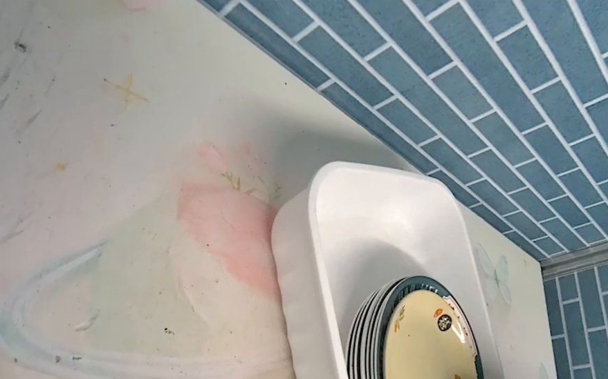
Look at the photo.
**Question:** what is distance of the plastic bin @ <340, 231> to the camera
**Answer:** It's 0.467 meters away.

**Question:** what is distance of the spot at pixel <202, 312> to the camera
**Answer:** It's 0.352 meters away.

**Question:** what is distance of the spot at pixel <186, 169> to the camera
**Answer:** It's 0.385 meters away.

